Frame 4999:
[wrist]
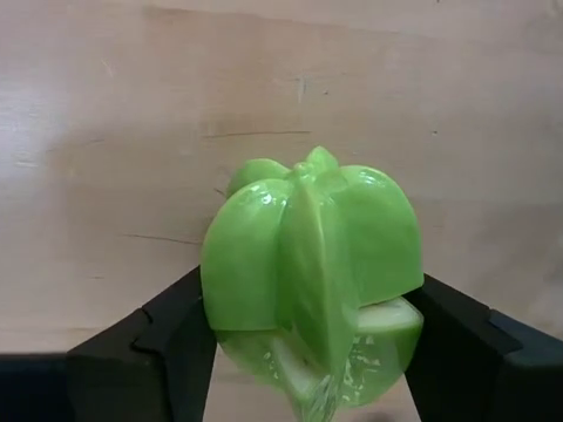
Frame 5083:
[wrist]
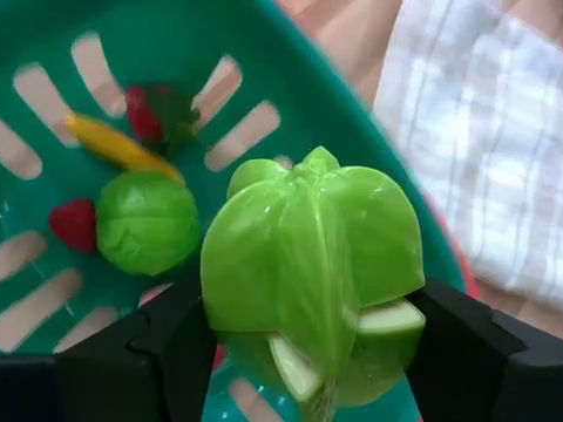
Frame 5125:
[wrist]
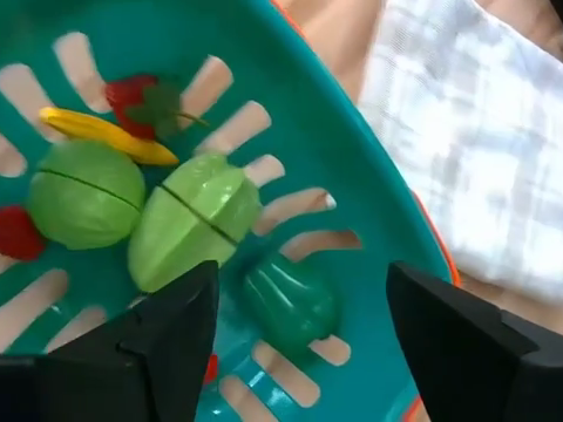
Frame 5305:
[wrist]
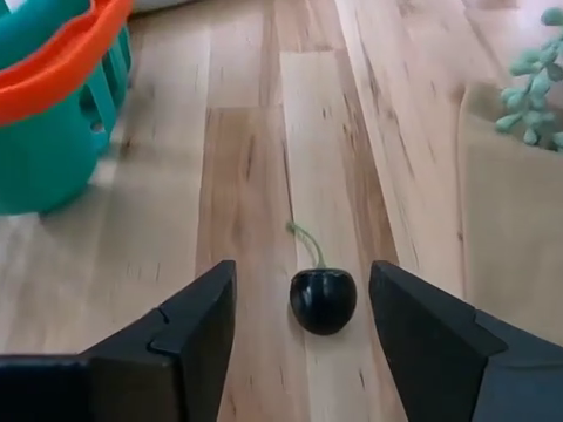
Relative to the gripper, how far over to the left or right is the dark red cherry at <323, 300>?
7 millimeters right
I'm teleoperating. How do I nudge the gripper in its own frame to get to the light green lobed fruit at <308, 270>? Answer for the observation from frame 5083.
4 millimeters left / 20 millimeters up / 30 millimeters back
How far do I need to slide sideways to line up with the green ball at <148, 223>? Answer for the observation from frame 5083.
69 millimeters left
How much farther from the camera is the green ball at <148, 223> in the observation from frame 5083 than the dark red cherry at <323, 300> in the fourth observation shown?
37 millimeters
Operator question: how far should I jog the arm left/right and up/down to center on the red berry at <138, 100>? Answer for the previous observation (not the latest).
77 millimeters left / 45 millimeters up
